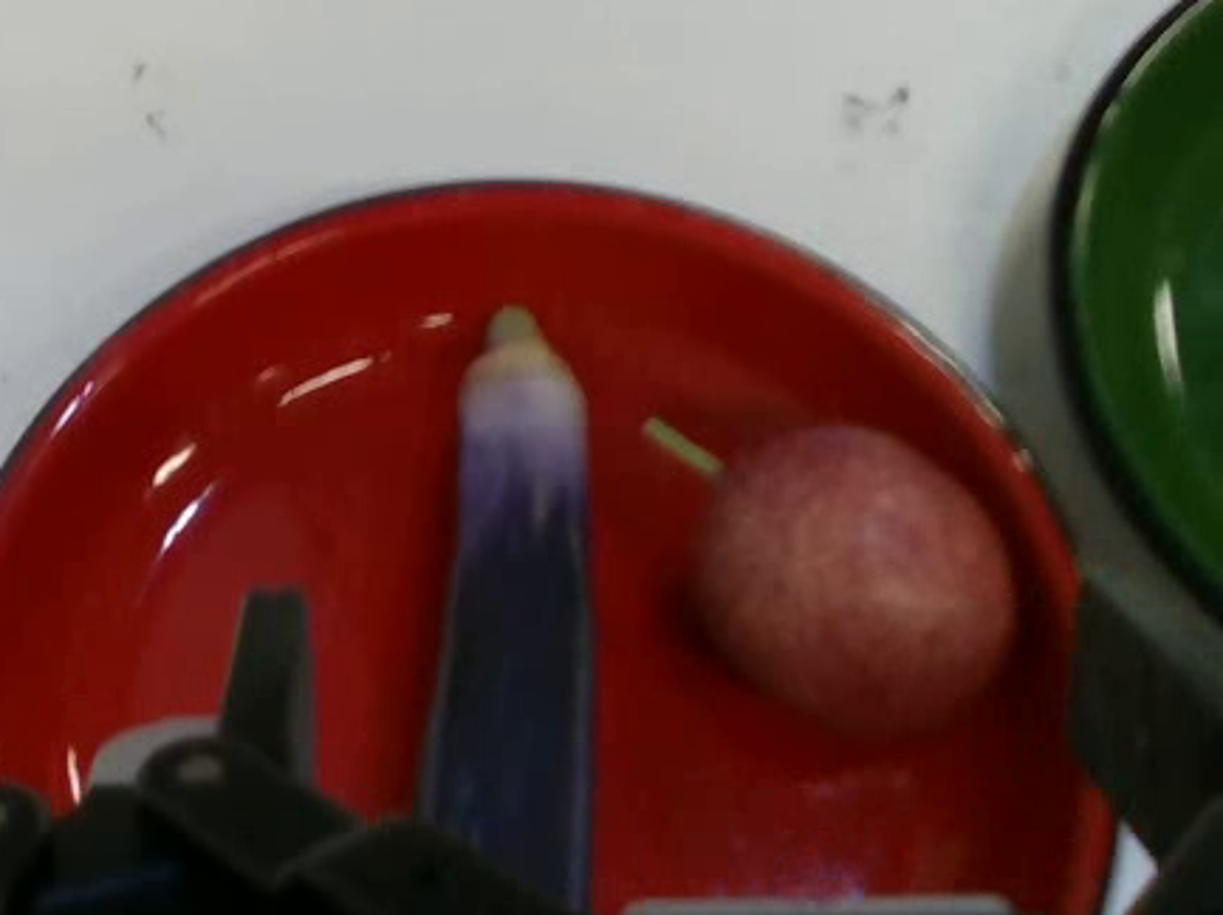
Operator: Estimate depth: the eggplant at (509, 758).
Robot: 13.3 in.
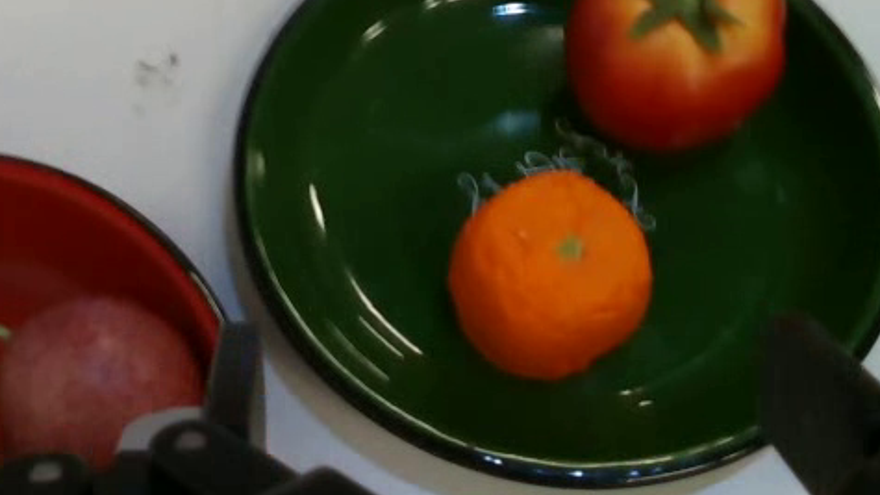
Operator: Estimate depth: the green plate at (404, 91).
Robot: 17.0 in.
